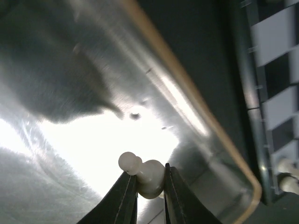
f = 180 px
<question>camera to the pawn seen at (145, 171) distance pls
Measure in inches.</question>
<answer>3.2 in</answer>
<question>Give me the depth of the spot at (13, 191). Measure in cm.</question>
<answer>12.2 cm</answer>
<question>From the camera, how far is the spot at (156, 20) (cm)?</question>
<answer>11.8 cm</answer>
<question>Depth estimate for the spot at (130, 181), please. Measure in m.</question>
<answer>0.074 m</answer>
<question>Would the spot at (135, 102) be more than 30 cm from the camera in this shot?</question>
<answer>No</answer>
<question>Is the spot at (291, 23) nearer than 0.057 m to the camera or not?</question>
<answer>No</answer>
